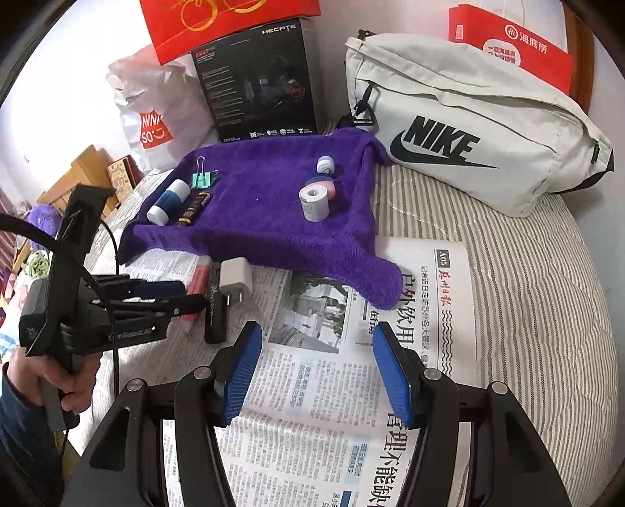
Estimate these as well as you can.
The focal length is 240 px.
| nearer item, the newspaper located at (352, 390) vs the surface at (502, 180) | The newspaper located at (352, 390) |
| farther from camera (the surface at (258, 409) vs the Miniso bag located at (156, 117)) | The Miniso bag located at (156, 117) |
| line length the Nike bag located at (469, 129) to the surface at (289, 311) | 28 centimeters |
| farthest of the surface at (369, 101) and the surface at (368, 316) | The surface at (369, 101) |
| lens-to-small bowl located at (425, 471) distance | No small bowl in this image |
